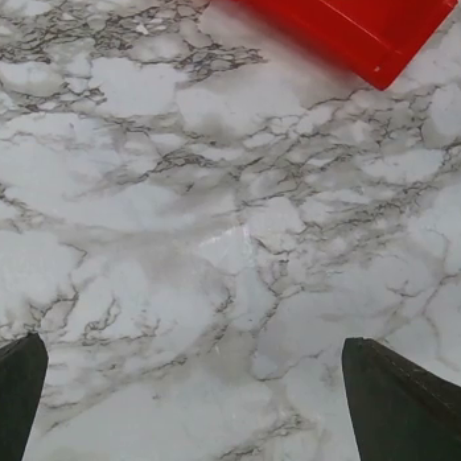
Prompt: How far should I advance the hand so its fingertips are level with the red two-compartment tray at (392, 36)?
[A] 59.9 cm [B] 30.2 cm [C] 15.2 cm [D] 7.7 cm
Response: B

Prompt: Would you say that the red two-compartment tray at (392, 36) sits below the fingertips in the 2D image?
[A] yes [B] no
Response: B

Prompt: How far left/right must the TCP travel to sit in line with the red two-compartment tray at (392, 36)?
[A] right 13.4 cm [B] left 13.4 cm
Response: A

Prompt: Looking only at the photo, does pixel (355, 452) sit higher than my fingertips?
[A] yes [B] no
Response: B

